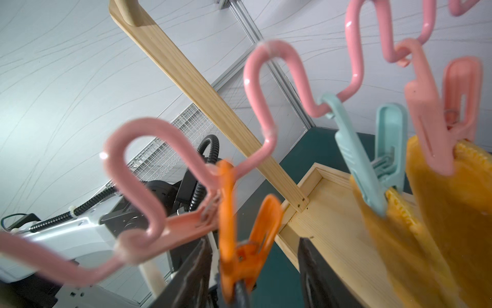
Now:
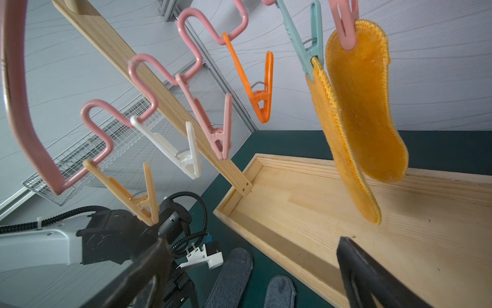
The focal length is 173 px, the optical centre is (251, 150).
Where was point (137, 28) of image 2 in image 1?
[192, 21]
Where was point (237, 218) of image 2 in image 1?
[288, 239]
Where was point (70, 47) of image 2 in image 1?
[136, 50]
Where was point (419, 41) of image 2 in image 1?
out of view
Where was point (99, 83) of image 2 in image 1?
[160, 84]
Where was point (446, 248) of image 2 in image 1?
out of view
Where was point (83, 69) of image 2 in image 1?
[146, 71]
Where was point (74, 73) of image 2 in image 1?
[140, 76]
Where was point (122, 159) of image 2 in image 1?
[179, 157]
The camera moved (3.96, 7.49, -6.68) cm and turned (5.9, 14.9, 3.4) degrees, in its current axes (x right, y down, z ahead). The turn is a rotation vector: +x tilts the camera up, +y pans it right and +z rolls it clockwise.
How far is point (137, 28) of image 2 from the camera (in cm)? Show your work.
In image 1: (192, 21)
Lens distortion: small, but non-square pixels can throw off triangulation
Depth by eye ≈ 60.8 cm
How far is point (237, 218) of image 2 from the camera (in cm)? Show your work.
In image 1: (288, 239)
Lens distortion: small, but non-square pixels can throw off triangulation
Depth by eye ≈ 51.7 cm
